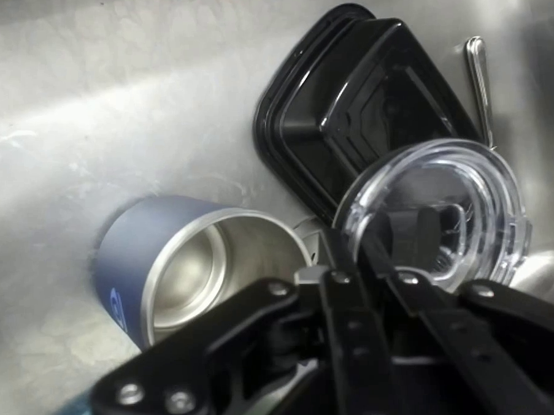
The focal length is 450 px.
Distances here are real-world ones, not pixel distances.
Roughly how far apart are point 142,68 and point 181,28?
0.120ft

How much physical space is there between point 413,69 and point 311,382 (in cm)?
28.2

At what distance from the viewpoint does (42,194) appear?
248mm

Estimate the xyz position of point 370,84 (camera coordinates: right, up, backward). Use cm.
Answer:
(6.3, 8.4, -30.5)

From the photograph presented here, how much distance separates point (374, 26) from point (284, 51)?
65 millimetres

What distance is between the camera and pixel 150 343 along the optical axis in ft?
0.619

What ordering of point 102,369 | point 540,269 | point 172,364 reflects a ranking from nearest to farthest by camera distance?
point 172,364, point 102,369, point 540,269

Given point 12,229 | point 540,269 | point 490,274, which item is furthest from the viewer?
point 540,269

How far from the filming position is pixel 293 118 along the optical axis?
309mm

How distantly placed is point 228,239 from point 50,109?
13.4 cm

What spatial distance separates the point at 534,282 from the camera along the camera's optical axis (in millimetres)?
493

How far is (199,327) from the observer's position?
0.341 ft

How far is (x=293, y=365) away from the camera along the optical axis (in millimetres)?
125

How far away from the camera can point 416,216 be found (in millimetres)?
189

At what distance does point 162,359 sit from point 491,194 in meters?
0.157

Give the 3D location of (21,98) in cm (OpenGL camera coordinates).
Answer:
(-13.6, 5.8, -23.8)

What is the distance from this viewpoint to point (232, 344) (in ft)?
0.327

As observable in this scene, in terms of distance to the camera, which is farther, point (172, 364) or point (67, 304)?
point (67, 304)

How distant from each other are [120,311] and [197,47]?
0.170 metres

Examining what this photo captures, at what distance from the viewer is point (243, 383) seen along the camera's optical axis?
0.110 m

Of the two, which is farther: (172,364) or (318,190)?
(318,190)

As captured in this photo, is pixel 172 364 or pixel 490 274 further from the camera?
pixel 490 274

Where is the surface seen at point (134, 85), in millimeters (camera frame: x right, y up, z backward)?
(-85, 73, -269)
